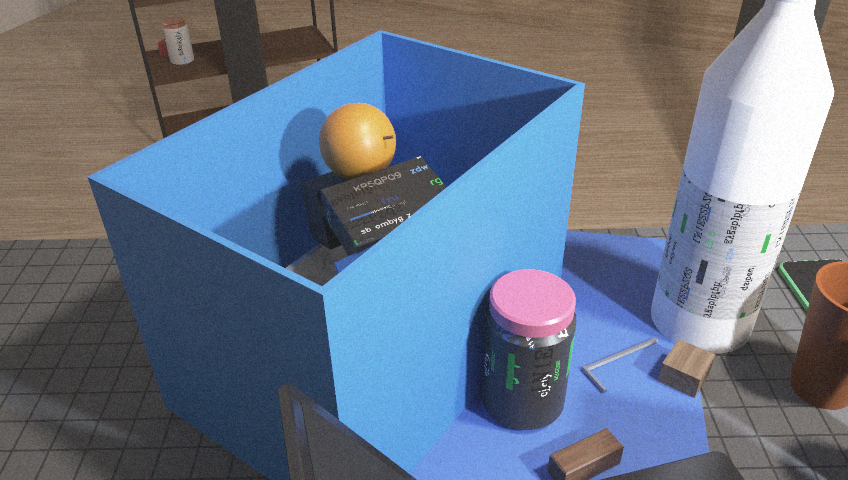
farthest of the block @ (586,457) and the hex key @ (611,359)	hex key
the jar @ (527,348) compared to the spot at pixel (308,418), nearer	spot at pixel (308,418)
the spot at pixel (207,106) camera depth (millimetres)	2633
